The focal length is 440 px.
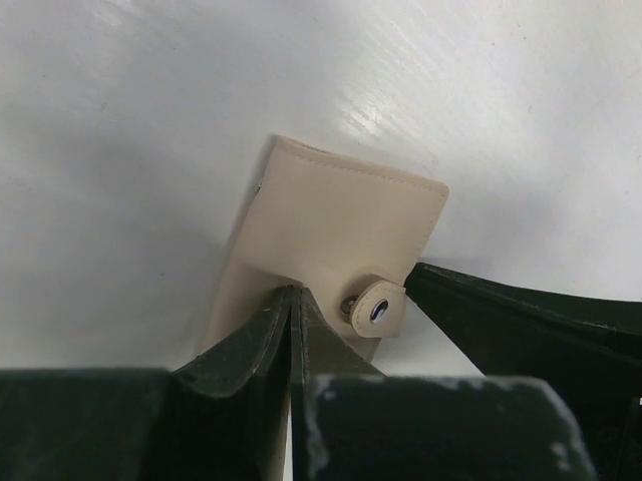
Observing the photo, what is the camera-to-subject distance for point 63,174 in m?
0.10

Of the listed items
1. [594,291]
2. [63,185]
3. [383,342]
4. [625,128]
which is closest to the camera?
[63,185]

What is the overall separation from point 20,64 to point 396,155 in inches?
4.39

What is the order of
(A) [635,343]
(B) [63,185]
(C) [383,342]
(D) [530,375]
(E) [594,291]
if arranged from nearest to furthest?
1. (B) [63,185]
2. (A) [635,343]
3. (D) [530,375]
4. (C) [383,342]
5. (E) [594,291]

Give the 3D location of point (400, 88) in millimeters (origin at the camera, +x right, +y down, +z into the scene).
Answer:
(26, -49, 142)

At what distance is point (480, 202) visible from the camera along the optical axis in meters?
0.19

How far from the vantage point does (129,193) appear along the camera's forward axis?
0.369ft

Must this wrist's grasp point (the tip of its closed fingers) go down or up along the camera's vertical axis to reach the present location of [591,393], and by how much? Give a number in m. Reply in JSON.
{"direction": "down", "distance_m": 0.038}

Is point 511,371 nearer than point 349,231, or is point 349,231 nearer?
point 349,231

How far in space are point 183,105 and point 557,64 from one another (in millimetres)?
150

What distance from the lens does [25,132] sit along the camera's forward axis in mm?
95

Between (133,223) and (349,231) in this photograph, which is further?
(349,231)

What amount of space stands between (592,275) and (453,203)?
0.544 ft

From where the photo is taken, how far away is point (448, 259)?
198 millimetres

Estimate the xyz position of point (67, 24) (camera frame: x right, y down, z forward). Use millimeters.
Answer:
(-54, -46, 90)

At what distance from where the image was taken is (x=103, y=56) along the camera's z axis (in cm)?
9.6

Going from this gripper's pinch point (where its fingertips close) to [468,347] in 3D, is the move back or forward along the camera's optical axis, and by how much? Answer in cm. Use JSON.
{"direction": "forward", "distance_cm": 3.3}

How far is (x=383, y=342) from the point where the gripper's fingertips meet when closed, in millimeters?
70

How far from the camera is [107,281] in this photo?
12.0 centimetres

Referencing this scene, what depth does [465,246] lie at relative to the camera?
200mm

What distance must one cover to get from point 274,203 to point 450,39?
80 mm

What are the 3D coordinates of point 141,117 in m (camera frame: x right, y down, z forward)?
(-0.044, -0.030, 0.106)

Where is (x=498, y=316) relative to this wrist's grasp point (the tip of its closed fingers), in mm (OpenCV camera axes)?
(76, 10, 16)

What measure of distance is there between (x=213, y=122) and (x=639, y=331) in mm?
149

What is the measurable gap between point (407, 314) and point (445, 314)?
2.3cm

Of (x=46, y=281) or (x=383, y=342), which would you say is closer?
(x=46, y=281)

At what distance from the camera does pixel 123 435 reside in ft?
0.10
